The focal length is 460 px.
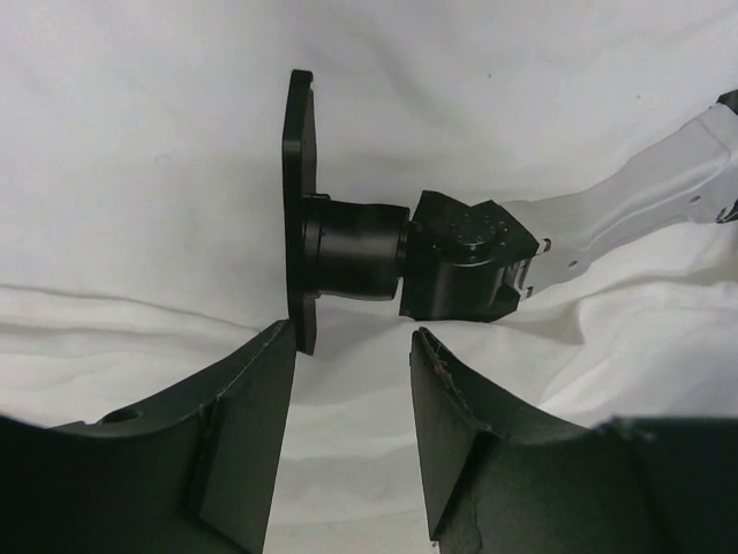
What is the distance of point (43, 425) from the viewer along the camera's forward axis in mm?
182

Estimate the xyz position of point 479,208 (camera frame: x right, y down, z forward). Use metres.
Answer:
(0.042, -0.027, 0.168)

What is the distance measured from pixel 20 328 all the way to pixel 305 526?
16.9cm

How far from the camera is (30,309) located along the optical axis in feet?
0.52

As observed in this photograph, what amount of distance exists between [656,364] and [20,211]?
10.71 inches

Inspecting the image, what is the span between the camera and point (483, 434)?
0.06 metres

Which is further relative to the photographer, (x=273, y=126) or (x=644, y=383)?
(x=644, y=383)

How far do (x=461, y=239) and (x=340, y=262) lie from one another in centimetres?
4.7

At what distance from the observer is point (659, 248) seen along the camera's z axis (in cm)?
18.9

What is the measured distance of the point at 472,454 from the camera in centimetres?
6.0

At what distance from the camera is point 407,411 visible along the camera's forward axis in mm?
209

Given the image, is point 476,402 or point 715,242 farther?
point 715,242

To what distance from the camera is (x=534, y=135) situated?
15.8cm

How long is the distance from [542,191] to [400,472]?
152 mm

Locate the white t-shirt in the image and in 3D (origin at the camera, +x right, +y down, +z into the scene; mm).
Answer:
(150, 173), at (-69, -35, 145)

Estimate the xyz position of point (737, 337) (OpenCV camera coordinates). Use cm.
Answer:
(18.2, 2.7, 21.9)

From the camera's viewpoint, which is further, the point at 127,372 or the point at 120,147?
the point at 127,372

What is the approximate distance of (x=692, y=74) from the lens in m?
0.16
